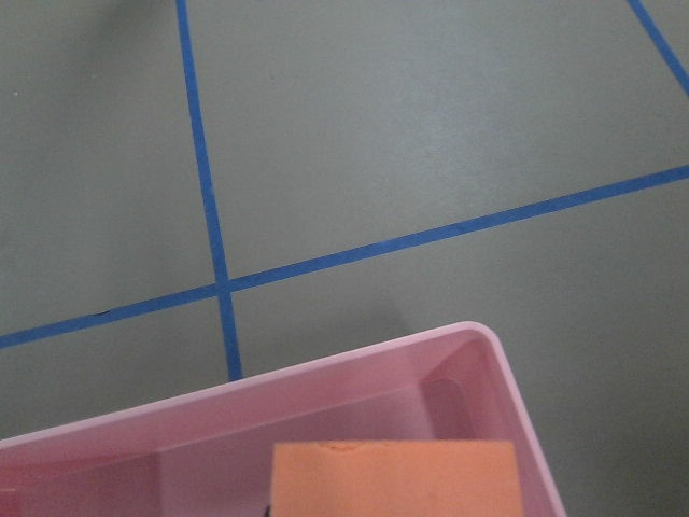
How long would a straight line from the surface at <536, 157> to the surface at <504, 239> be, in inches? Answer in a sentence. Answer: The segment joining the surface at <536, 157> and the surface at <504, 239> has a length of 3.0 in.
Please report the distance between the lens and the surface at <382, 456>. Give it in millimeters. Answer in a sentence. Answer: Relative to the camera, the surface at <382, 456> sits at a depth of 125 mm.
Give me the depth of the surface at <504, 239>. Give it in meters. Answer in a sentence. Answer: The surface at <504, 239> has a depth from the camera of 0.366 m.
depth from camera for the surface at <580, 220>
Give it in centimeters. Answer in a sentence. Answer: The camera is separated from the surface at <580, 220> by 36.5 cm.
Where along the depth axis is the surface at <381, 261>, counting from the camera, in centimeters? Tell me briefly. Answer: The depth of the surface at <381, 261> is 37.1 cm.
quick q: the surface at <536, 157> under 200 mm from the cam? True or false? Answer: False
